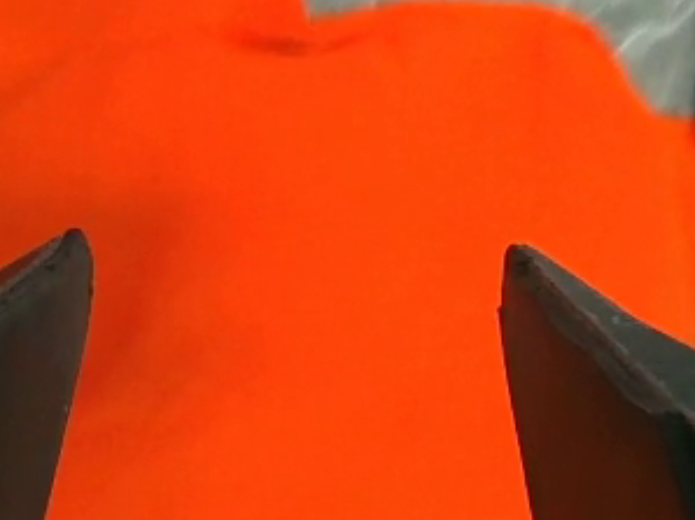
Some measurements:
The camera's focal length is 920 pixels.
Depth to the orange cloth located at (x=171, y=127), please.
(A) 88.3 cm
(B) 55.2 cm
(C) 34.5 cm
(C)
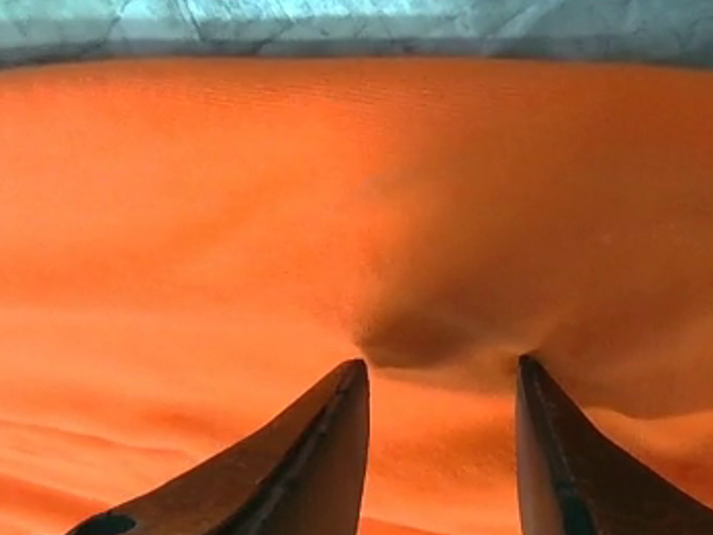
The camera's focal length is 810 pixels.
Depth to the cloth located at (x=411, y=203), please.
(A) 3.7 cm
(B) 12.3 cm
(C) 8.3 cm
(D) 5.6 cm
(B)
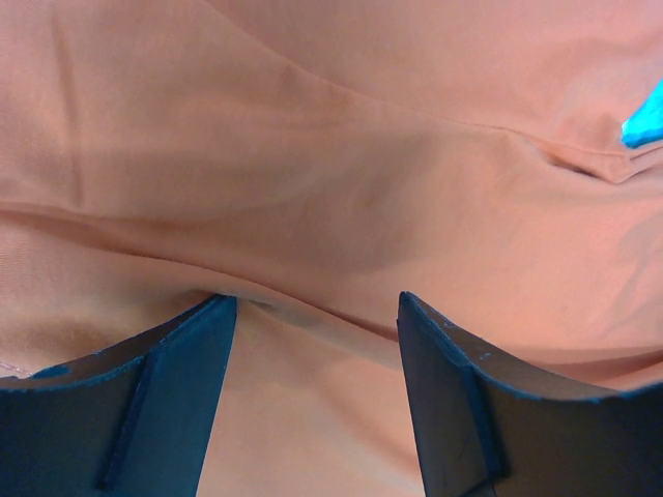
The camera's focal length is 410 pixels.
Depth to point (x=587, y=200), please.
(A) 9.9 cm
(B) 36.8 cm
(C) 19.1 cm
(C)
